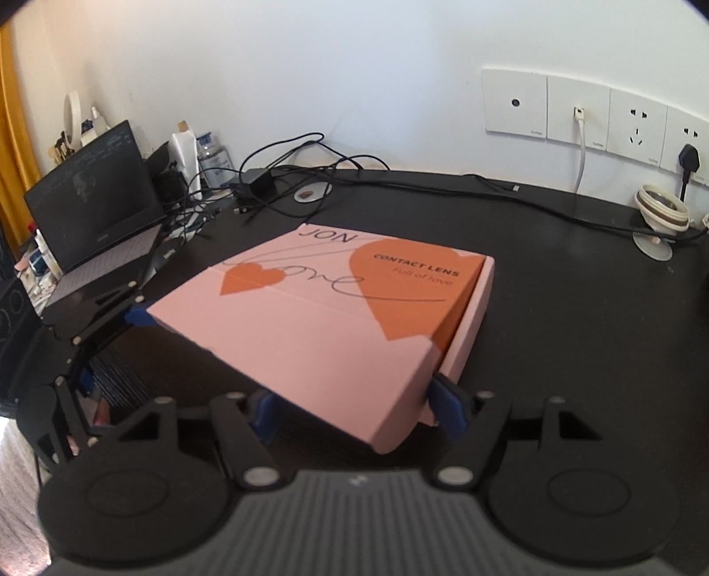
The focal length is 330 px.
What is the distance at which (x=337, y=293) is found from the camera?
0.161 m

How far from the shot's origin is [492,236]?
1.083ft

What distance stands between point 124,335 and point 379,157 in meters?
0.464

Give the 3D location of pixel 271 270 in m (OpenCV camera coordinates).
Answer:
(-0.049, -0.018, 0.185)

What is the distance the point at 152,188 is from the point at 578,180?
757 millimetres

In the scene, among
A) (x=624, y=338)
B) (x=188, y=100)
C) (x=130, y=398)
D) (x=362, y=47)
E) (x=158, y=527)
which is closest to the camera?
(x=158, y=527)

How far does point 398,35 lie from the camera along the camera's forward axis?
33.6 centimetres

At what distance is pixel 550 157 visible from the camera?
0.358 meters

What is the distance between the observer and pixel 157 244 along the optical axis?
1.757 ft

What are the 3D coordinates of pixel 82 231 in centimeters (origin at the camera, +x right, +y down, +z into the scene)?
(-63.2, -16.2, 54.7)

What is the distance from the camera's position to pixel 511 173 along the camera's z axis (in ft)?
1.334

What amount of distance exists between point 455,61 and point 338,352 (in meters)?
0.416

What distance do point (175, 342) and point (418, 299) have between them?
0.280 meters

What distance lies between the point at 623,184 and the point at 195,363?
56.6 cm

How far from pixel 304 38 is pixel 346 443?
548 mm

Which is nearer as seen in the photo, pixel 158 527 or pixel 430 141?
pixel 158 527

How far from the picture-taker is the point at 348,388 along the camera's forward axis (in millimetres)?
112

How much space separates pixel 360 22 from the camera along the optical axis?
340 mm

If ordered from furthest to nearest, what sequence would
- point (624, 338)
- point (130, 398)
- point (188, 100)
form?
1. point (188, 100)
2. point (130, 398)
3. point (624, 338)

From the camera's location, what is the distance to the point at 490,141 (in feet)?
1.282

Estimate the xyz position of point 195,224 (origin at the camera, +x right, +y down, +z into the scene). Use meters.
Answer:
(-0.301, -0.145, 0.552)

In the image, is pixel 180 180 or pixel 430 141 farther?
pixel 180 180

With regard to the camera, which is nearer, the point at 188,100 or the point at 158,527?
the point at 158,527
